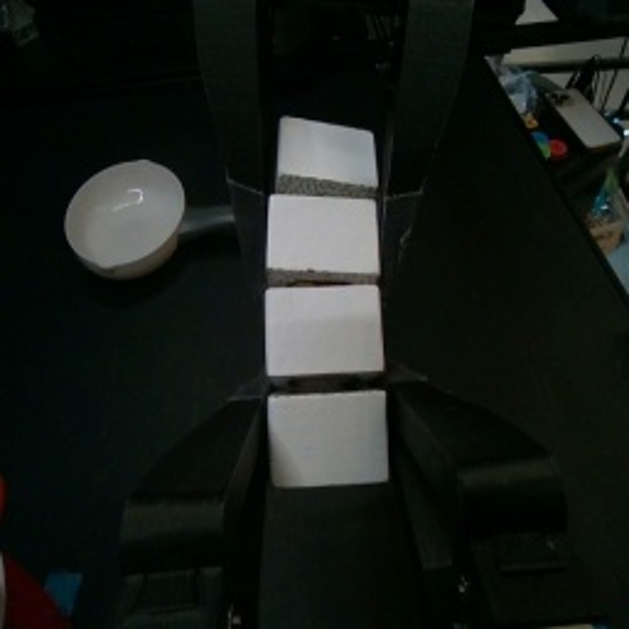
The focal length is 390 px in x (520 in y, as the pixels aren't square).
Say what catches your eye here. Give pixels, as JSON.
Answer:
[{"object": "sushi roll", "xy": [325, 308]}]

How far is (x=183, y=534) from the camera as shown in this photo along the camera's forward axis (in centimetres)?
6.9

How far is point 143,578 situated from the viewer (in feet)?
0.225

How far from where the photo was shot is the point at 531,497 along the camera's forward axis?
0.073 meters

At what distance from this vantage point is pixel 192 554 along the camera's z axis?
2.71 inches
